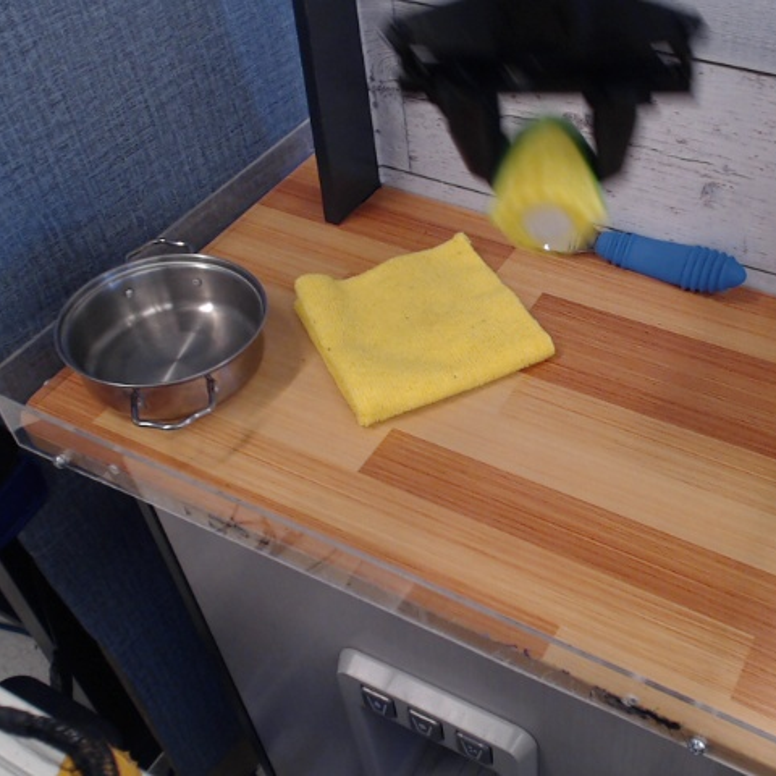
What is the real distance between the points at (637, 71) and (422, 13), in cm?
7.3
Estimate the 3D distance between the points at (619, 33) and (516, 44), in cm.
3.4
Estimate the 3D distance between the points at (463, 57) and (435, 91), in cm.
2.5
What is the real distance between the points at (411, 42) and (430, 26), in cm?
0.9
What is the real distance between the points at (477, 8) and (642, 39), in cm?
5.6
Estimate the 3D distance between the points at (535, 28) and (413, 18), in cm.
4.7
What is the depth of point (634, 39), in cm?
31.3
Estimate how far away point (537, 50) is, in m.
0.311
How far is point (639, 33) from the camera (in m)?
0.314
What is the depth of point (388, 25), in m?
0.323
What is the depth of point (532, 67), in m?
0.314
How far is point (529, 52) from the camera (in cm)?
31.2
